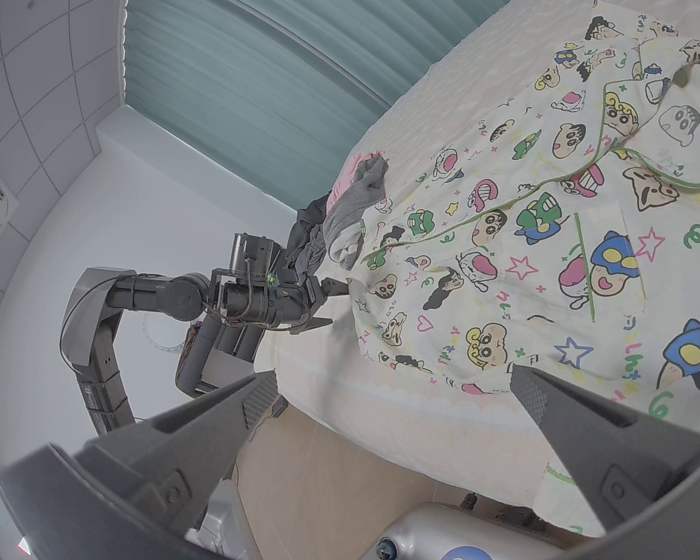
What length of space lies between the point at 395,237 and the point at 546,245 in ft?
0.796

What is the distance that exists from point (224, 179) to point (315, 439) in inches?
102.21

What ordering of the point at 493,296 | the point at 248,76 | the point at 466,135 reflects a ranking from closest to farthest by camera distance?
1. the point at 493,296
2. the point at 466,135
3. the point at 248,76

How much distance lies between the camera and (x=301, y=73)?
1.376 meters

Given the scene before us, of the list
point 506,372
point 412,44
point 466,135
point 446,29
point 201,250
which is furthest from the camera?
point 201,250

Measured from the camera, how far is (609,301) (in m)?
0.113

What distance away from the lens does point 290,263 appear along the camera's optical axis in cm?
87.2

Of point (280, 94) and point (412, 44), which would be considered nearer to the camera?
point (412, 44)

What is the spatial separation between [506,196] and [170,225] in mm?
2906

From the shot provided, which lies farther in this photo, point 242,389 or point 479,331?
point 479,331

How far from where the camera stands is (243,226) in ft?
8.421

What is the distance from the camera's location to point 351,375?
1.173 ft

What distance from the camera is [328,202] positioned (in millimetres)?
891

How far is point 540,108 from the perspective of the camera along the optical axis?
0.718ft

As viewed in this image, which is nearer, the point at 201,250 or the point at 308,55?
the point at 308,55

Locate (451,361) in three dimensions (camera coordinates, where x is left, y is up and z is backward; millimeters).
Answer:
(-90, -76, -211)

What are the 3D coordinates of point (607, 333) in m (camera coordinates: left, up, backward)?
(-0.163, -0.041, -0.108)

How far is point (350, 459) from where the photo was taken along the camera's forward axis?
0.939 m

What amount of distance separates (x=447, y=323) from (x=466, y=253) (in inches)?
2.94

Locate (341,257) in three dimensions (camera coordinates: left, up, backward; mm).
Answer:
(19, 50, -566)

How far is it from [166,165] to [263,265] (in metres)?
2.885

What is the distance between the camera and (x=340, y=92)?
1438 millimetres

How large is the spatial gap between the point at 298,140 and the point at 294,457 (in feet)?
7.507
